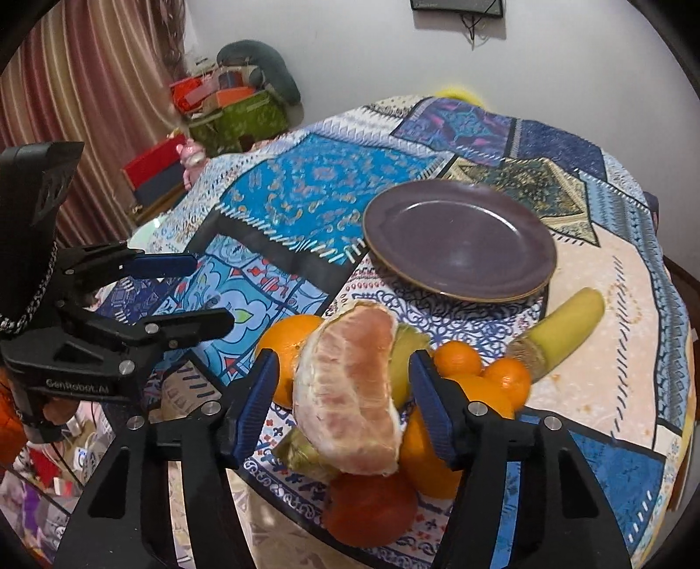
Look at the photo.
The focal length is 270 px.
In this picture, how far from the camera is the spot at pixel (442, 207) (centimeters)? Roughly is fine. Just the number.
27
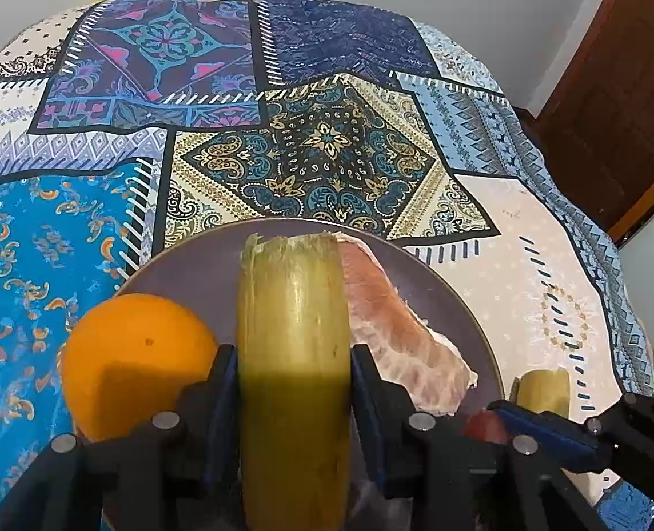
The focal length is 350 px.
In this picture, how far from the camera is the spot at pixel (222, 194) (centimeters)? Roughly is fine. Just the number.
21
